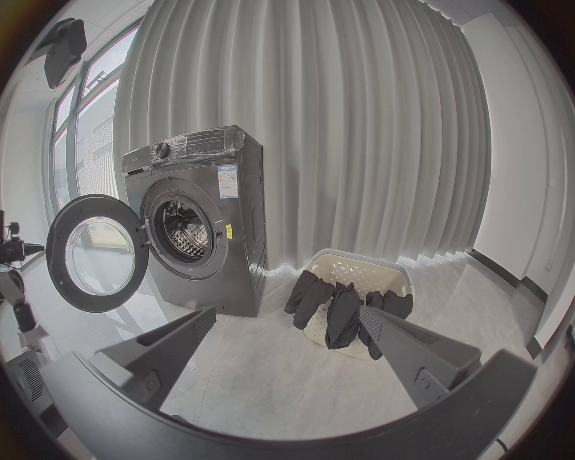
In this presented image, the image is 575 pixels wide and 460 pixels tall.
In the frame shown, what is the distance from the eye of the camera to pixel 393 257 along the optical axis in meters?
1.102

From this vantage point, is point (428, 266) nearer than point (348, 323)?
No

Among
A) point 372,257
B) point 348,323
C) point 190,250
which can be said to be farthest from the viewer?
point 372,257

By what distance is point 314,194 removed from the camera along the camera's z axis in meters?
0.982

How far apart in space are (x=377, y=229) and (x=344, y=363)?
2.878 feet

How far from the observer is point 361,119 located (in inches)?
30.18

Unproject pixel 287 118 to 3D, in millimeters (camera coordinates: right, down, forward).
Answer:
(0, -654, 794)

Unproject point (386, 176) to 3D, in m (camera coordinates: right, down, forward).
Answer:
(0.655, -0.355, 0.901)

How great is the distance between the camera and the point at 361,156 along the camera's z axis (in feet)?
2.785

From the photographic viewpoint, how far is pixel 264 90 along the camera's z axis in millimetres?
679

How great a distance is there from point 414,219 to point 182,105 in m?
1.867

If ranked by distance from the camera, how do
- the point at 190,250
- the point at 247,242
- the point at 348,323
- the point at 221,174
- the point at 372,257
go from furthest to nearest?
the point at 372,257 → the point at 190,250 → the point at 247,242 → the point at 221,174 → the point at 348,323

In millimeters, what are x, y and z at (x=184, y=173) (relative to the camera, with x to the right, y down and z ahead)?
(-369, -200, 471)

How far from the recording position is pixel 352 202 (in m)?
0.969

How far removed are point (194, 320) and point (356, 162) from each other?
1045 millimetres

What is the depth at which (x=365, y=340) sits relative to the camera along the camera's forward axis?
400 millimetres

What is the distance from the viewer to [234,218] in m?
0.525

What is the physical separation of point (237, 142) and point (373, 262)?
2.257ft

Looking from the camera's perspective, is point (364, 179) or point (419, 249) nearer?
point (364, 179)

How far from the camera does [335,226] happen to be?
982mm

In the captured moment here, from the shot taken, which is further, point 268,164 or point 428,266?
point 428,266

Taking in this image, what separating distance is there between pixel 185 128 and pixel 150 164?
547 millimetres

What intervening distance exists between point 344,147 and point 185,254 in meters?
1.028
